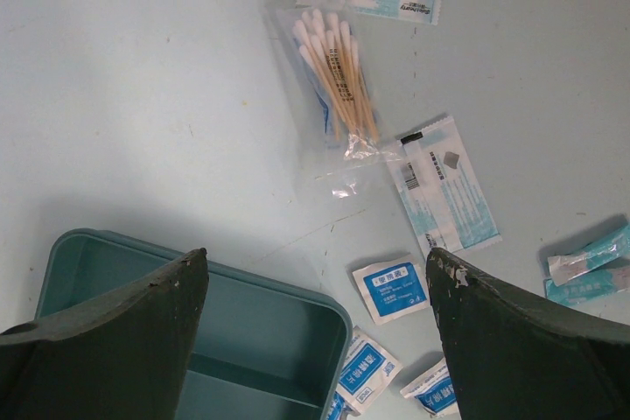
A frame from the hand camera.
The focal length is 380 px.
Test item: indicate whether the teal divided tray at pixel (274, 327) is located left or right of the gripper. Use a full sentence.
Relative to the end effector, the teal divided tray at pixel (274, 327) falls on the left.
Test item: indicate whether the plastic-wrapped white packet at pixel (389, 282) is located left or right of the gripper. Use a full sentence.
Relative to the end effector, the plastic-wrapped white packet at pixel (389, 282) falls on the right.
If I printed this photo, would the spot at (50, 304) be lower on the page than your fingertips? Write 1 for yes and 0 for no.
1.
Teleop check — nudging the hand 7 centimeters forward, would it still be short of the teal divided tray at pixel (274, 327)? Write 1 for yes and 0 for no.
0
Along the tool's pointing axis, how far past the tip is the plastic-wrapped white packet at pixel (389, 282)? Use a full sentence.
Only counting the approach direction, the plastic-wrapped white packet at pixel (389, 282) is forward of the fingertip plane by 2.4 inches.
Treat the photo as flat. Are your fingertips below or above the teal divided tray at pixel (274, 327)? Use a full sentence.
In the photo, the fingertips are above the teal divided tray at pixel (274, 327).
